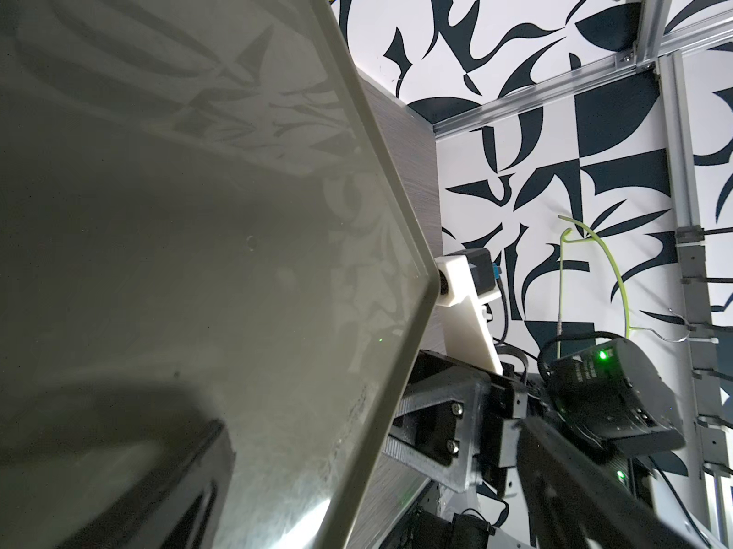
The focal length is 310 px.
Determine whether the surface at x=385, y=214 or the surface at x=87, y=532 is closer to the camera.
Depth-wise, of the surface at x=385, y=214 and the surface at x=87, y=532, the nearer is the surface at x=87, y=532.
Could you work out the distance between the surface at x=385, y=214 and the surface at x=4, y=482?
A straight line from the surface at x=385, y=214 to the surface at x=4, y=482 would be 0.161 metres long.
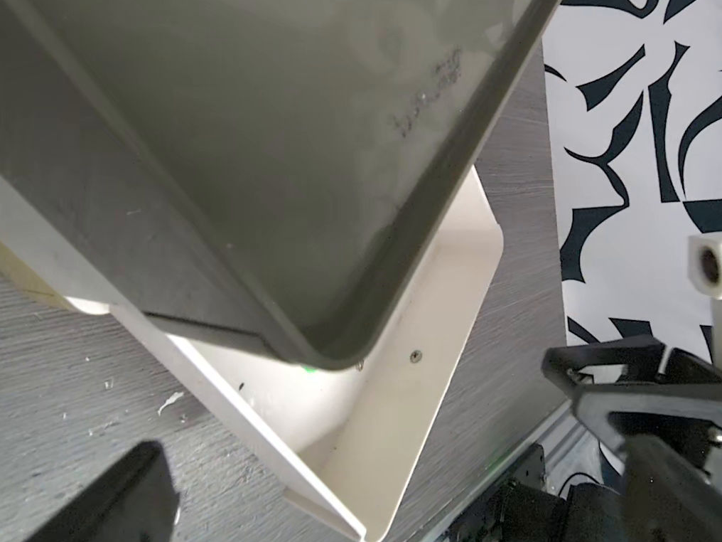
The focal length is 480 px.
Determine whether the surface at x=659, y=246 or the surface at x=107, y=449 is closer to the camera.
Depth-wise, of the surface at x=659, y=246 and the surface at x=107, y=449, the nearer is the surface at x=107, y=449.
Could you work out the distance between the surface at x=661, y=351 and the surface at x=267, y=486?
A straight line from the surface at x=661, y=351 to the surface at x=267, y=486 would be 0.266 metres long.
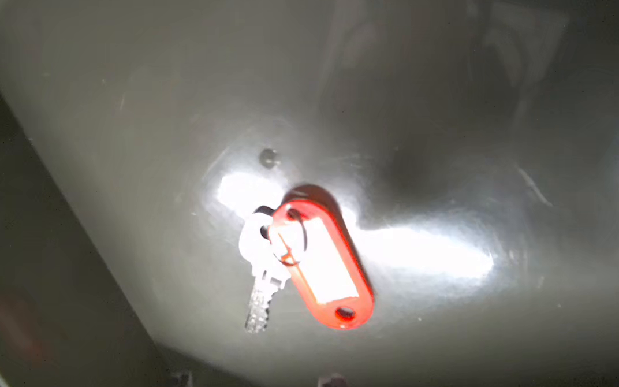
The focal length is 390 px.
Determine whether the surface at x=383, y=113 or the surface at x=258, y=212 is closer to the camera.
Depth-wise, of the surface at x=383, y=113 and the surface at x=258, y=212, the nearer is the surface at x=383, y=113.
Could you work out the distance between the surface at x=366, y=31 and the surface at x=503, y=182?
A straight line from the surface at x=366, y=31 to the surface at x=503, y=182 would be 0.051 metres long.
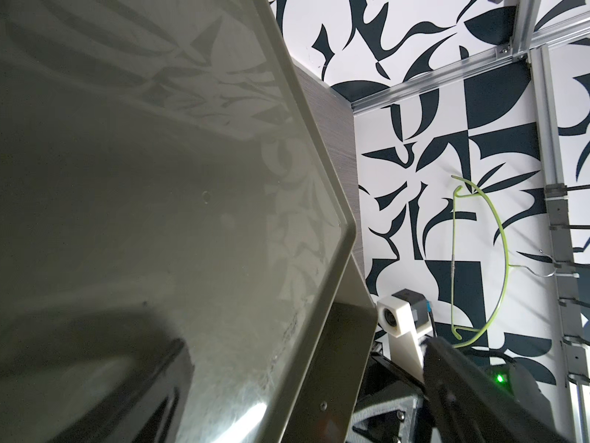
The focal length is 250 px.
Determine whether the surface at x=569, y=374 or the surface at x=261, y=363 is closer to the camera.
Depth-wise, of the surface at x=569, y=374 and the surface at x=261, y=363, the nearer is the surface at x=261, y=363.
Could you work out the distance between the surface at x=484, y=222 and the surface at x=348, y=132?
A straight line from the surface at x=484, y=222 to the surface at x=348, y=132 would be 0.432 metres long.
